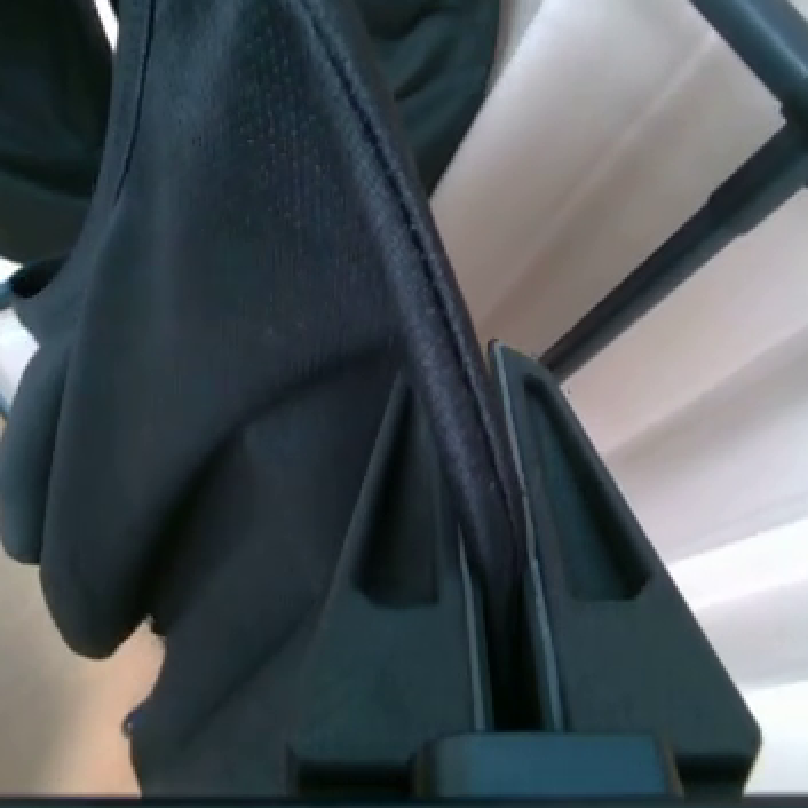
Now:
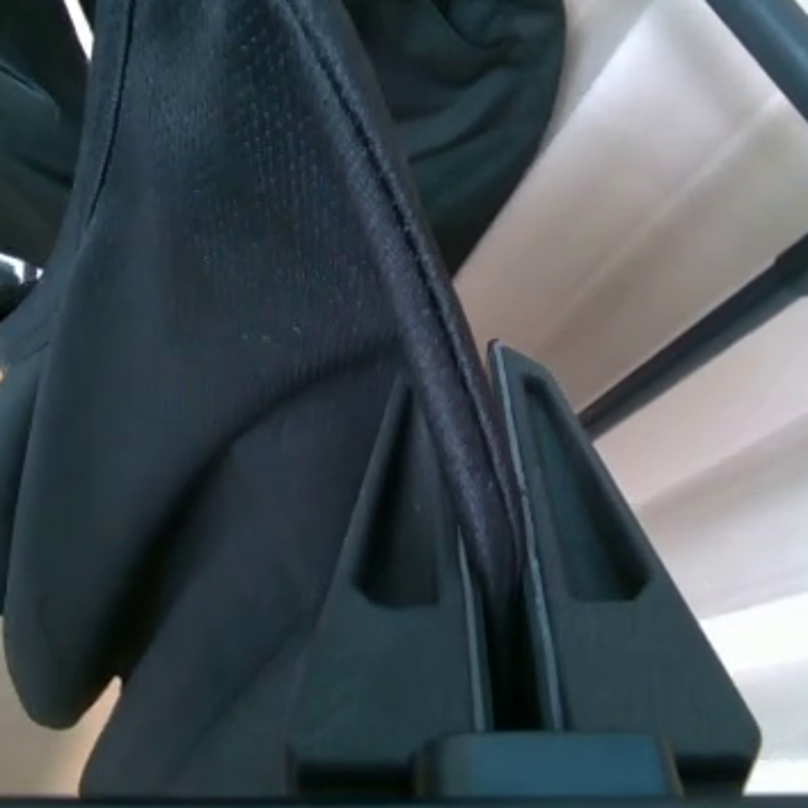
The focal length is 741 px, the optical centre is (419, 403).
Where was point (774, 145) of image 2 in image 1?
[721, 73]
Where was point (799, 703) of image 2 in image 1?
[778, 631]
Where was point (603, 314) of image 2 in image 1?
[561, 261]
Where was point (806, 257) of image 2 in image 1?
[742, 192]
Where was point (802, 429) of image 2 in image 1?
[765, 364]
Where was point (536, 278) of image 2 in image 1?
[493, 227]
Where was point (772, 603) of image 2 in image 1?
[746, 538]
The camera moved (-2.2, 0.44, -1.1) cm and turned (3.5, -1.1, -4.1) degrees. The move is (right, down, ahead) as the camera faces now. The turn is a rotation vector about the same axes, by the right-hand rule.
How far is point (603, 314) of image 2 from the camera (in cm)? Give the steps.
In image 1: (561, 261)
Lens distortion: small
With the camera's turn undone = (561, 261) rotated by (-3.5, 1.1, 4.1) degrees = (583, 318)
Shift in x = 583 - 603 = -20 px
Pixels from centre = 583 - 419 = 164 px
Depth = (focal length · move right - pixels from centre · move ahead) / shift = (741 · (-2.2) - 164 · (-1.1)) / (-20) = (-1630.2 - (-180.4)) / (-20) = -1449.8 / (-20) = 72.5 cm
